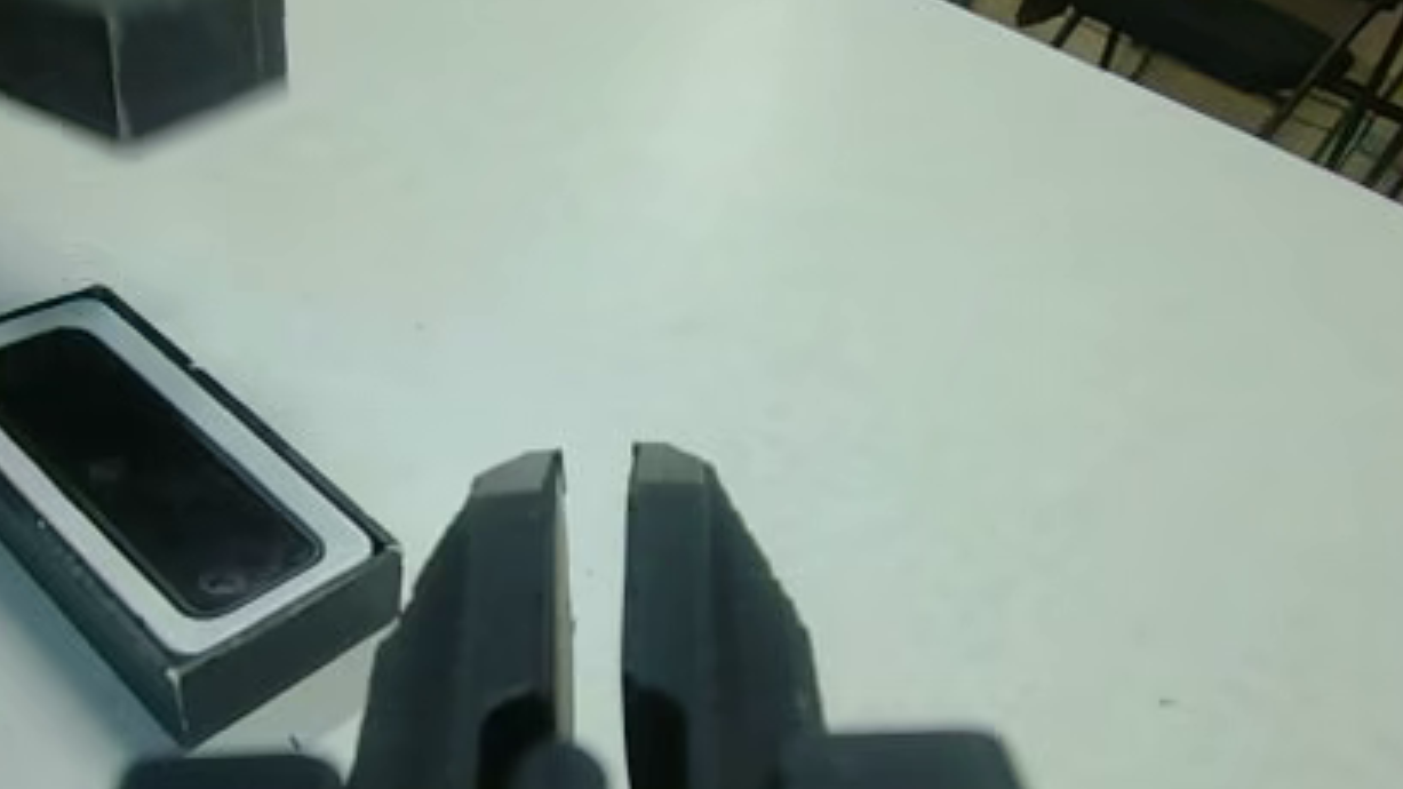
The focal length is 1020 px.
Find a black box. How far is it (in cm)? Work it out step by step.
Location: (169, 523)
Edges: (39, 578), (240, 401)
Apparent span = √((240 − 39)² + (578 − 401)²) = 268 px
True span ≈ 5.2 cm
Distance = focal length × true span / apparent span = 1020 × 5.2 / 268 = 19.8 cm
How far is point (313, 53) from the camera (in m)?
0.41
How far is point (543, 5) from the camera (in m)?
0.48
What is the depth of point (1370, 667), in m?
0.26
